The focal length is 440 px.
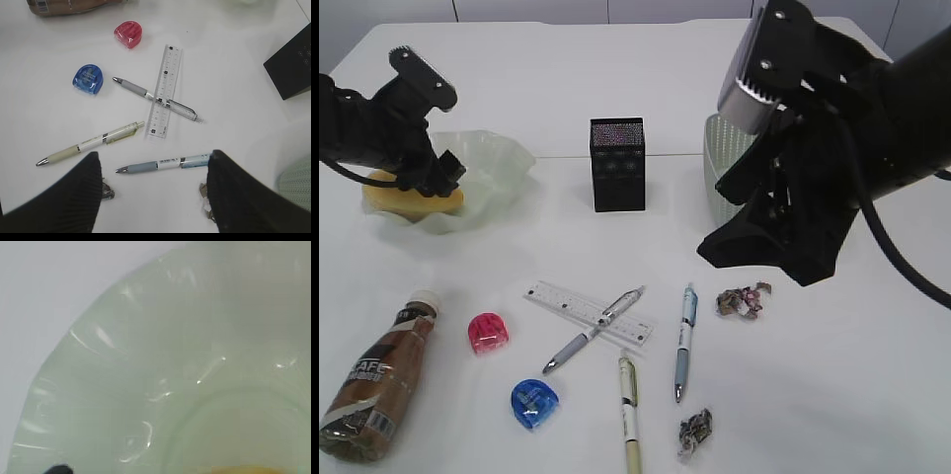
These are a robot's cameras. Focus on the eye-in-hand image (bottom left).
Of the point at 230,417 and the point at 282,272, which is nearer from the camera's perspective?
the point at 282,272

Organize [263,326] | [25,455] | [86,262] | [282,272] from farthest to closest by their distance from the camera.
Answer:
[86,262] > [25,455] > [263,326] > [282,272]

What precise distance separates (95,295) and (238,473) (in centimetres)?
18.6

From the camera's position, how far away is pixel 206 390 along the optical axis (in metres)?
0.251

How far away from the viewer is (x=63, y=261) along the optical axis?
0.376 m

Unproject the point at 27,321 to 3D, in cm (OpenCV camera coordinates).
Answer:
(-10.4, -2.9, 37.2)

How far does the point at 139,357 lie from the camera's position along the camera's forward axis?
258 millimetres

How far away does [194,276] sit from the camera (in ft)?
0.780

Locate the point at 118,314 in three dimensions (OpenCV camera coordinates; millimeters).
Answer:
(-21, -24, 254)

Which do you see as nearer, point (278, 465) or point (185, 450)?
point (278, 465)

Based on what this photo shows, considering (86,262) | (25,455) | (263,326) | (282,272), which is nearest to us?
(282,272)

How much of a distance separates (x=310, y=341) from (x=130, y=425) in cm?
11.1

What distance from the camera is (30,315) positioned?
37.1cm

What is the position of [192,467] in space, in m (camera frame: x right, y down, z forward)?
(0.021, 0.061, 0.240)

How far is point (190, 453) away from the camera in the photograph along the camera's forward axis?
24.4 centimetres

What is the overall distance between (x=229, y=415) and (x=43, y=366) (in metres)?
0.111

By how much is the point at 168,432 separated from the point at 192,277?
89 mm

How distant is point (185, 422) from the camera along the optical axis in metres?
0.252

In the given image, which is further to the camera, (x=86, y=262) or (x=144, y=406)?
(x=86, y=262)

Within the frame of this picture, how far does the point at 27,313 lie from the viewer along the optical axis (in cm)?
37.5

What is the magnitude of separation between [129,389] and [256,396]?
74mm

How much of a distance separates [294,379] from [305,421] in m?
0.023

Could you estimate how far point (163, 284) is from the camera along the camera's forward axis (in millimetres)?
245
